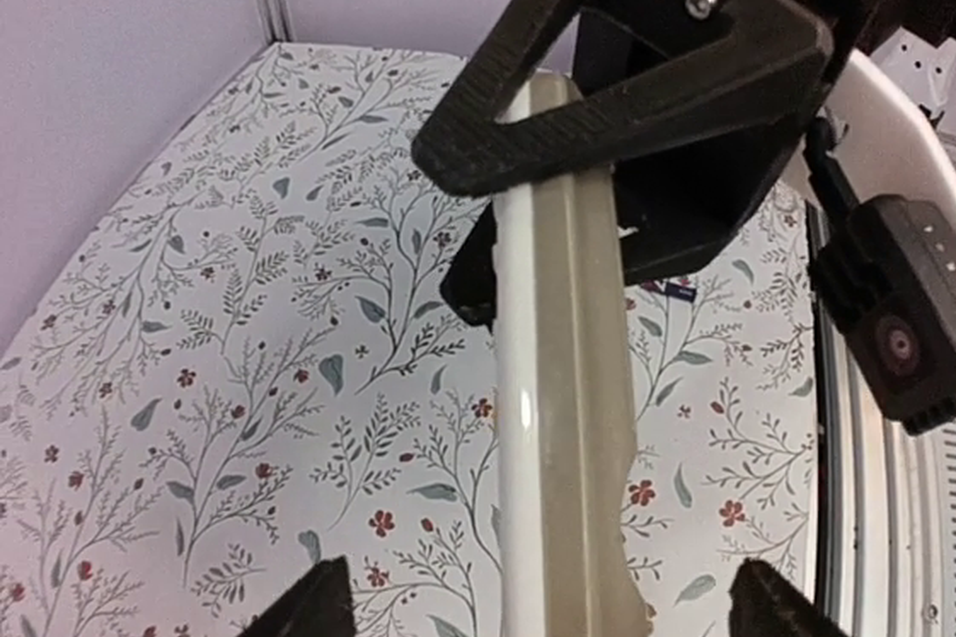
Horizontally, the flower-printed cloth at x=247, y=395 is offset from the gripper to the left.
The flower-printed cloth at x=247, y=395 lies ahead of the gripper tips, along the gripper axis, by 258 mm.
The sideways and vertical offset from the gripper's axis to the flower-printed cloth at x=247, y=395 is 218 mm to the left and 145 mm down.
